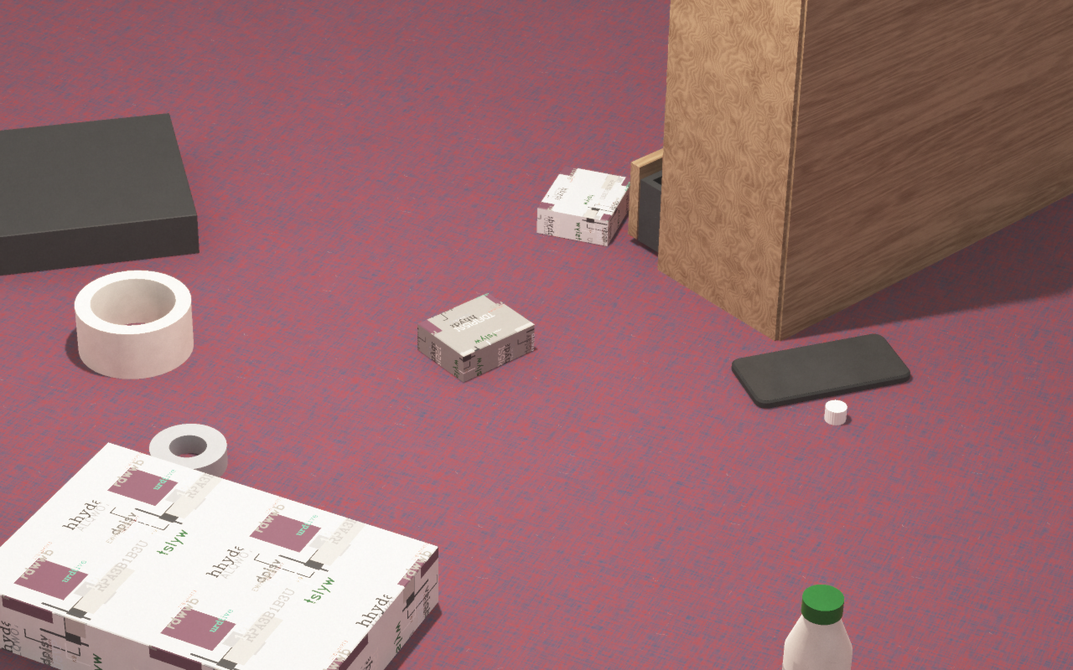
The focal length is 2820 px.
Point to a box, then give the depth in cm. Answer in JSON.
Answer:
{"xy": [475, 337], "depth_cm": 250.0}

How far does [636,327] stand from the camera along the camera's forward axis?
2569 mm

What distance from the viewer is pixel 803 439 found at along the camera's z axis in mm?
2431

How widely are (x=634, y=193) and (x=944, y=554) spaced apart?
20.84 inches

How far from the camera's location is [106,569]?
7.143 ft

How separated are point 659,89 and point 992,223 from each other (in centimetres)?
41.6

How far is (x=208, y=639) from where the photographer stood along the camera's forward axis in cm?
211.0

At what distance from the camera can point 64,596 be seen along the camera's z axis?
2.149 metres

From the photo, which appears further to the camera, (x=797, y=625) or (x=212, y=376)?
(x=212, y=376)

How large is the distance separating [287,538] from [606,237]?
591 mm

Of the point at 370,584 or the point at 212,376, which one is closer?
the point at 370,584

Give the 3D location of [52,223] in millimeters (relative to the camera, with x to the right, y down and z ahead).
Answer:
(-450, -104, 2619)

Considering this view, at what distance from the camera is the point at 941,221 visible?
104.19 inches

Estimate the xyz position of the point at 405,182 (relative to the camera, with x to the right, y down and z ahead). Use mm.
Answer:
(-129, -151, 2776)

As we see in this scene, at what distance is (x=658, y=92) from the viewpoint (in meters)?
2.934

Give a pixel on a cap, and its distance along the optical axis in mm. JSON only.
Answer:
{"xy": [835, 412], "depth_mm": 2441}

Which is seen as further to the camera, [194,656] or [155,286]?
[155,286]

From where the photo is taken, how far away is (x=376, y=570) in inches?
85.88

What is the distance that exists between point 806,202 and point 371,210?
466 mm
